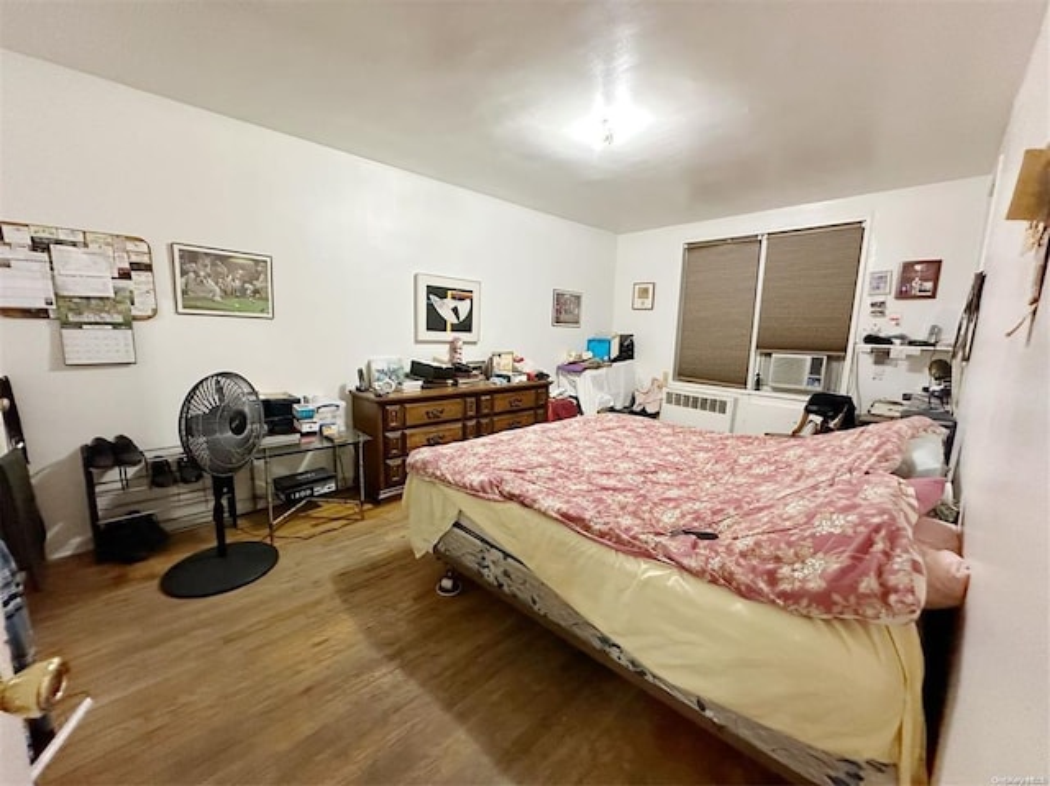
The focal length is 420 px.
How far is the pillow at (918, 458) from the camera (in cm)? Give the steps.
Edge pixels: (896, 471), (945, 471)
Physical size: about 20.2 cm
Apparent size = 945 - 896 = 49 px
Depth = focal length * physical size / apparent size = 420 * 20.2 / 49 = 173.1 cm
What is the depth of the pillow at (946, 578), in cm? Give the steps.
Edge pixels: (946, 549), (946, 609)
Physical size: about 15.6 cm
Apparent size = 609 - 549 = 60 px
Depth = focal length * physical size / apparent size = 420 * 15.6 / 60 = 109.2 cm
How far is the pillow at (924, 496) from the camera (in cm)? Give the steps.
Edge pixels: (907, 482), (946, 482)
Physical size: about 13.1 cm
Apparent size = 946 - 907 = 39 px
Depth = focal length * physical size / apparent size = 420 * 13.1 / 39 = 141.1 cm
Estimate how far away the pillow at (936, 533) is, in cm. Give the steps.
Edge pixels: (915, 529), (962, 541)
Physical size: about 15.2 cm
Apparent size = sqrt((962 - 915)^2 + (541 - 529)^2) = 49 px
Depth = focal length * physical size / apparent size = 420 * 15.2 / 49 = 130.3 cm
